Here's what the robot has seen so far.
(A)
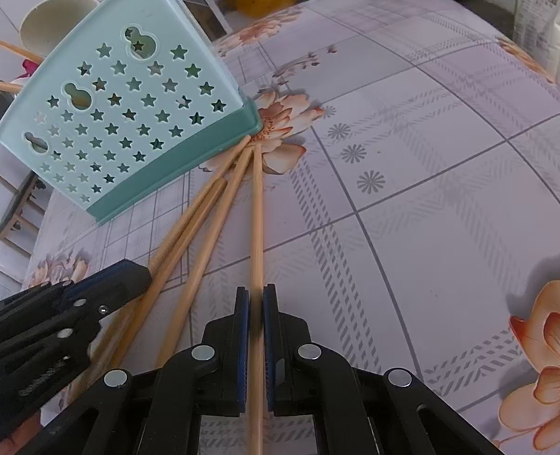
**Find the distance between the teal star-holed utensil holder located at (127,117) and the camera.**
173 millimetres

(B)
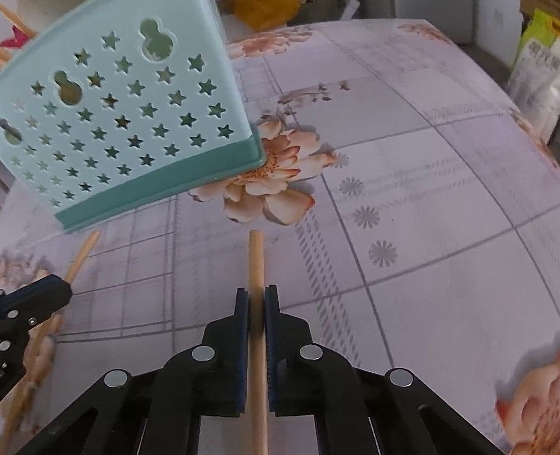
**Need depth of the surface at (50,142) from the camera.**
137 millimetres

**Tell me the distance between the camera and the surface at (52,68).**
102 millimetres

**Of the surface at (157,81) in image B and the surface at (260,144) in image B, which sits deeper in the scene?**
the surface at (260,144) in image B

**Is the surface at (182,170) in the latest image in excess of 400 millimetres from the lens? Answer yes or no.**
no

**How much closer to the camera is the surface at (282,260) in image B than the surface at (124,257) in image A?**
48 millimetres

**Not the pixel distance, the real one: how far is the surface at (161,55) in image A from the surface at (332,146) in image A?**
123 millimetres

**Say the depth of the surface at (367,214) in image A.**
135 millimetres

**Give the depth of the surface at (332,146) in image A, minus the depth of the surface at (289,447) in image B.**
76 millimetres

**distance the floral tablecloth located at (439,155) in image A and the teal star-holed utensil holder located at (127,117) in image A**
201 millimetres

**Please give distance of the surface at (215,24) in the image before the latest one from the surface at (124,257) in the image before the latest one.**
1567 millimetres

